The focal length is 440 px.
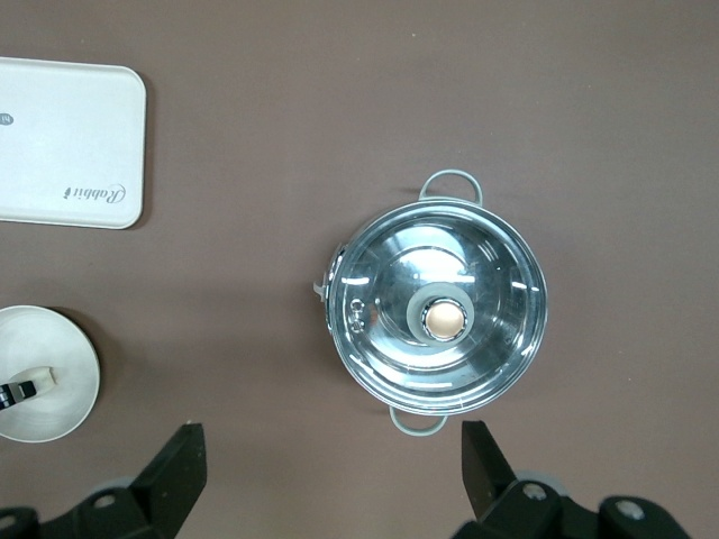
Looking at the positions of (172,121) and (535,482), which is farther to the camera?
(172,121)

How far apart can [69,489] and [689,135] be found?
3.370 feet

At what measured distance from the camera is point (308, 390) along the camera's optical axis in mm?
629

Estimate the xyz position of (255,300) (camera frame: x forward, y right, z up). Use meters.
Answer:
(0.618, -0.151, -0.041)

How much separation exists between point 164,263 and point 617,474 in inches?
28.52

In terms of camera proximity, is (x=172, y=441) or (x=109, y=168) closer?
(x=172, y=441)

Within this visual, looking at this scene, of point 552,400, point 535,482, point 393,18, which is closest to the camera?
point 535,482

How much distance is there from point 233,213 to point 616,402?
61.0cm

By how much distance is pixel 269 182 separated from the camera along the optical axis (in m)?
0.603

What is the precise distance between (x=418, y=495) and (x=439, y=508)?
37mm

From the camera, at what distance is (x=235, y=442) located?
63.8cm

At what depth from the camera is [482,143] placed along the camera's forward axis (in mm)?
593

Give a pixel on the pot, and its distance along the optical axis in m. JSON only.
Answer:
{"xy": [437, 313], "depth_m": 0.427}

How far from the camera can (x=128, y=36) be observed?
0.588 metres

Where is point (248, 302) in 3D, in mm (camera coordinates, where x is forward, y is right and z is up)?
(619, -161, -45)

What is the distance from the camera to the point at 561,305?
61.0cm

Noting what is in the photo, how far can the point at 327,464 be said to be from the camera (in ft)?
2.094

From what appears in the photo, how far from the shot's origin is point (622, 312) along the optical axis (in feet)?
2.000
